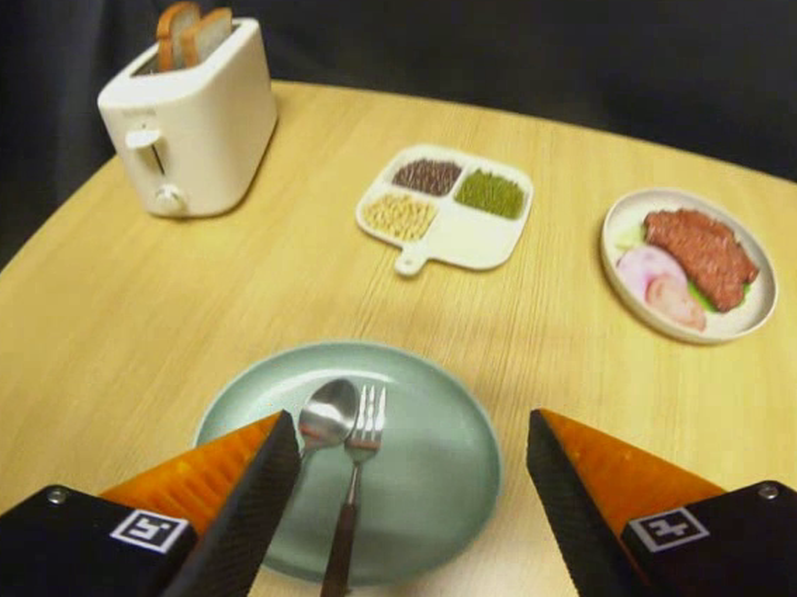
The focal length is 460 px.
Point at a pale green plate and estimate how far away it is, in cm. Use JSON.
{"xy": [420, 482], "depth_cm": 26.4}
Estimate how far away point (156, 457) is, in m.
0.263
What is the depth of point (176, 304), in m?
0.374
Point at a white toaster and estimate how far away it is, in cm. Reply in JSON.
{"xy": [191, 124], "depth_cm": 35.2}
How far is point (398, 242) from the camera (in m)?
0.424
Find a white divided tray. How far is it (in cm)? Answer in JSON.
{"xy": [446, 210], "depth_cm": 46.2}
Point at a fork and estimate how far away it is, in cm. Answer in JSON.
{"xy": [353, 496], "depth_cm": 25.3}
